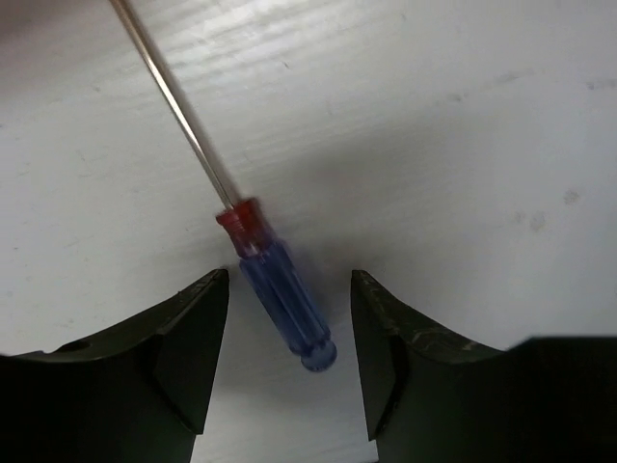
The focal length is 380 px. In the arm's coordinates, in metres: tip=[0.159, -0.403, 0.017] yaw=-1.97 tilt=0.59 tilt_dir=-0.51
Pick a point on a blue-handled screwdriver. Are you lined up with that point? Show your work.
Blue-handled screwdriver: pixel (281, 304)
Going straight down, the gripper lands at: (287, 277)
Gap right in the picture: about -0.002 m
Gap up in the picture: about -0.007 m
Picture right, in the arm's axes = (cos(yaw), sin(yaw)) = (cos(-1.97), sin(-1.97)) = (-0.389, -0.921)
Picture up, in the arm's axes = (-sin(yaw), cos(yaw)) = (0.921, -0.389)
Move = gap right * picture right + gap up * picture up = -0.002 * (-0.389, -0.921) + (-0.007) * (0.921, -0.389) = (-0.006, 0.005) m
New position = tip + move = (0.159, -0.403) + (-0.006, 0.005) = (0.153, -0.398) m
Distance to move = sqrt((-0.006)^2 + 0.005^2) = 0.008 m
Lined up (within 0.02 m)? 0.008 < 0.02, so yes
